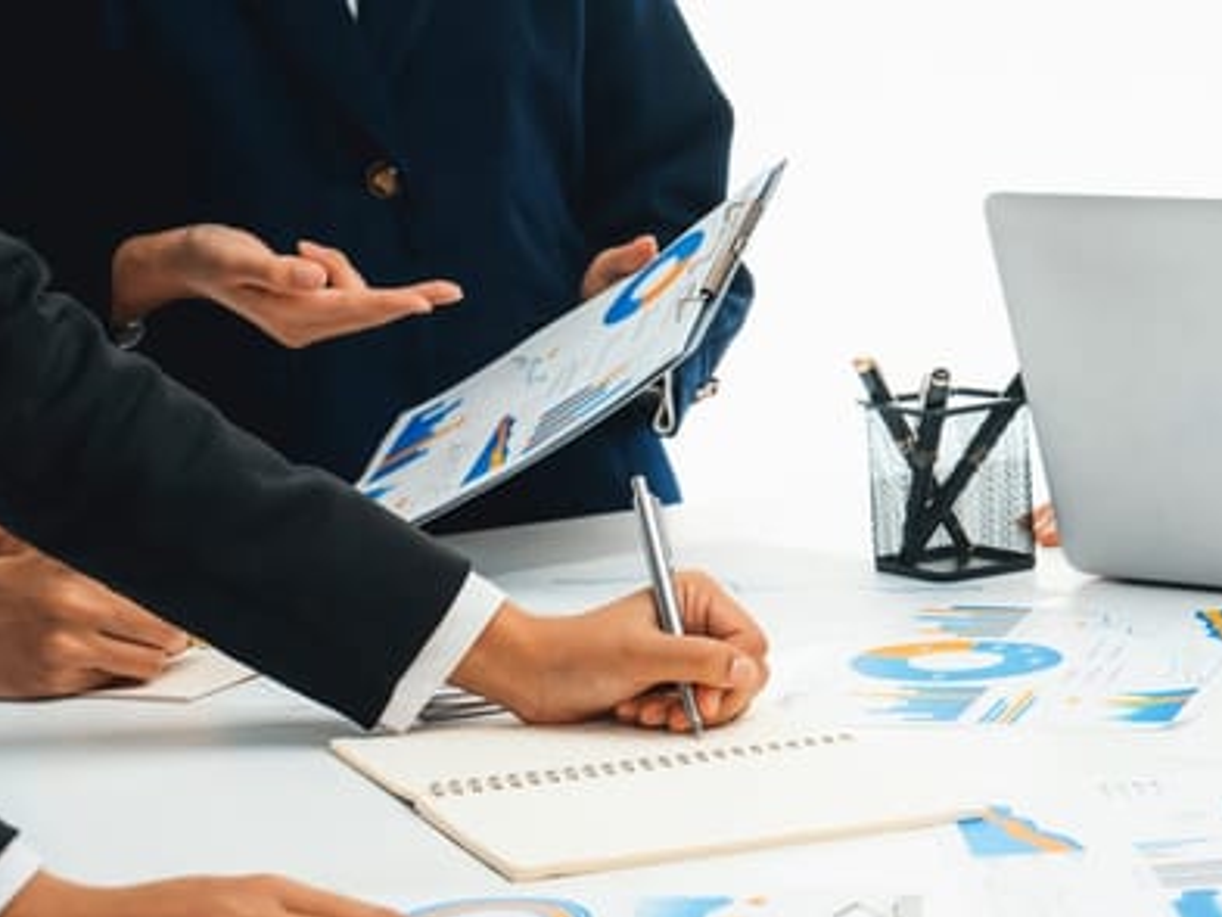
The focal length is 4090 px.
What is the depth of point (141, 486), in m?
1.720
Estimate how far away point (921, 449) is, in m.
2.051
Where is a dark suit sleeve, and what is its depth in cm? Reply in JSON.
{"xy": [85, 430], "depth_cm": 171.6}
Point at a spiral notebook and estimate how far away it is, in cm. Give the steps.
Pixel: (660, 791)
Edge pixels: (343, 760), (977, 791)
Size in the image = √((977 − 343)² + (791 − 760)²) = 635 px
True size ≈ 25.2 cm
Depth = focal length × true size / size in the image = 4090 × 25.2 / 635 = 162.3 cm
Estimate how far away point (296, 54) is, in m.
2.251
